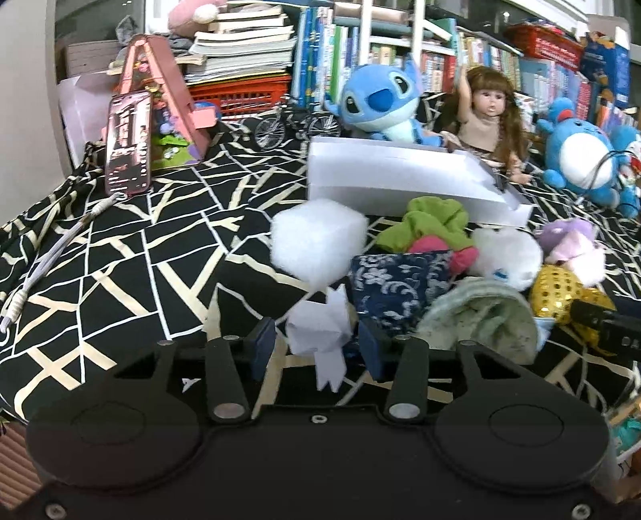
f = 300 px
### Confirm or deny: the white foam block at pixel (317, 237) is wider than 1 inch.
Yes.

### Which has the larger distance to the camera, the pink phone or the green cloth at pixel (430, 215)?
The pink phone.

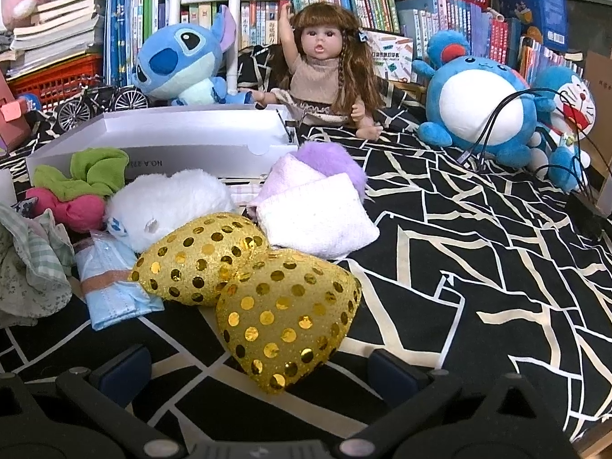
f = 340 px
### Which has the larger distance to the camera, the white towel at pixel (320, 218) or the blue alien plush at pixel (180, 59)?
The blue alien plush.

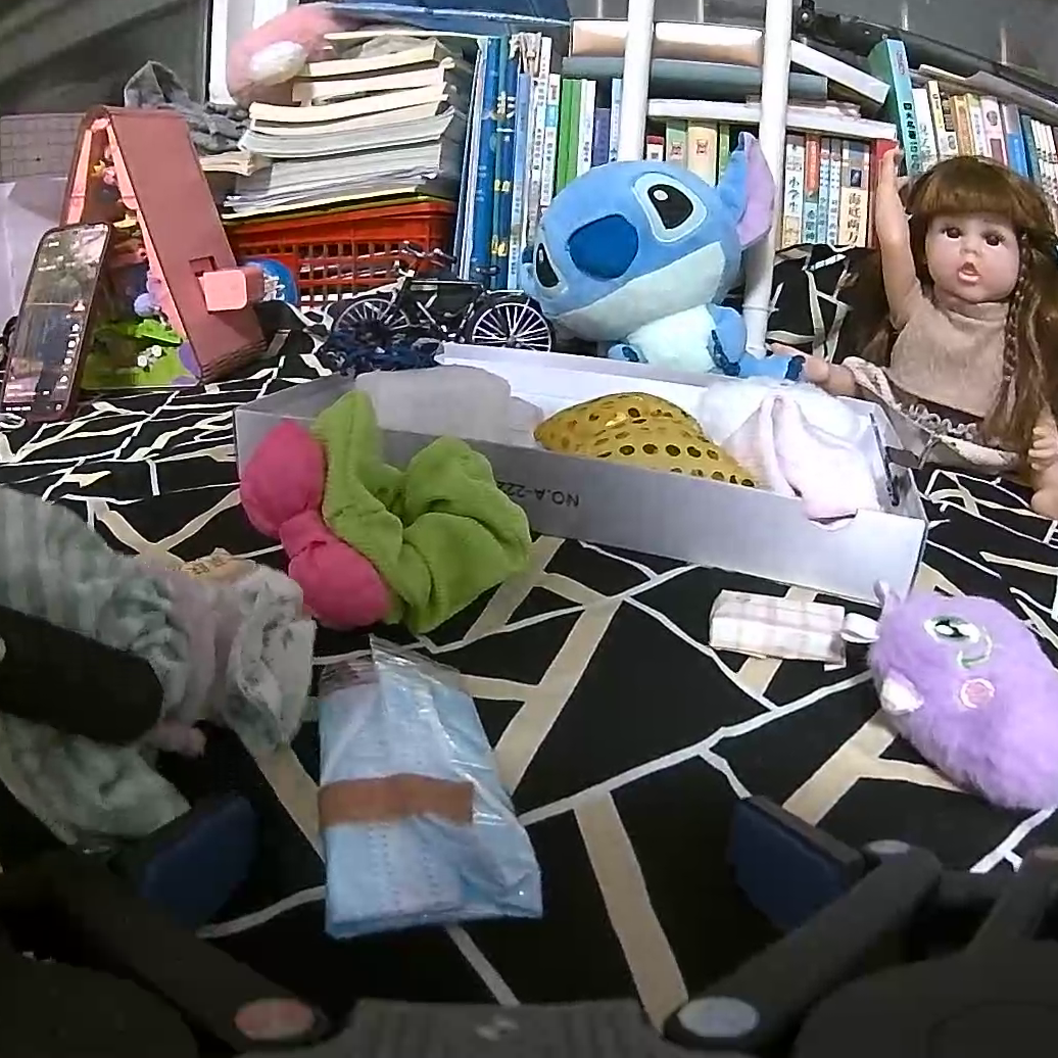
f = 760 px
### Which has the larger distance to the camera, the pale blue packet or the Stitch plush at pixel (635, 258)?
The Stitch plush.

